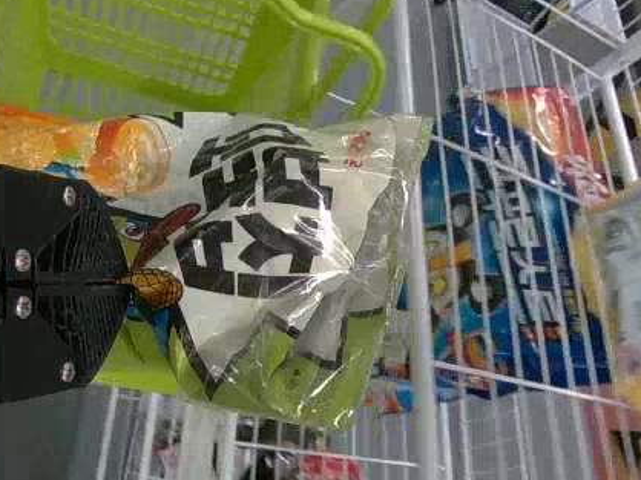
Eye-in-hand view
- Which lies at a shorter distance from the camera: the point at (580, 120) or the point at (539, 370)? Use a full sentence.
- The nearer to the camera, of the point at (580, 120) and the point at (539, 370), is the point at (539, 370).
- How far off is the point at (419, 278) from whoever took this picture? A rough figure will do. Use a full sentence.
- The point at (419, 278) lies at roughly 343 mm from the camera.
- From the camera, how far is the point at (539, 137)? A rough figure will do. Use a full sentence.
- The distance between the lens and the point at (539, 137) is 533 mm.
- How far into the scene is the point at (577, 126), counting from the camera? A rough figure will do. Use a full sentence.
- Seen from the camera, the point at (577, 126) lies at a depth of 556 mm.
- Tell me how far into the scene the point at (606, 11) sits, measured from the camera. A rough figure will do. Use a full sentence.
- Seen from the camera, the point at (606, 11) lies at a depth of 1805 mm.
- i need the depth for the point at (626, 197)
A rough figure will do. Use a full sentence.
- The range from the camera to the point at (626, 197) is 445 mm.
